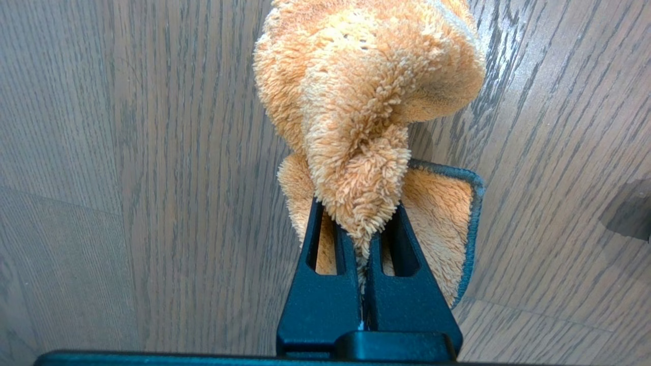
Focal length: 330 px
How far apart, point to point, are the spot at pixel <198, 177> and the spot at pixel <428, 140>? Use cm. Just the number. 16.4
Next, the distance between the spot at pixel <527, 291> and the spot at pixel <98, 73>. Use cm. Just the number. 33.2
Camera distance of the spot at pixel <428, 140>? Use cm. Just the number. 19.9
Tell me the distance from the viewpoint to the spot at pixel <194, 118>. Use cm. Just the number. 22.4
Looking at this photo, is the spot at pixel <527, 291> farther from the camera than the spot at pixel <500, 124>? Yes
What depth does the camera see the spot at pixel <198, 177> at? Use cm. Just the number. 24.1
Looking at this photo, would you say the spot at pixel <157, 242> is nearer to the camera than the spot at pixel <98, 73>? No
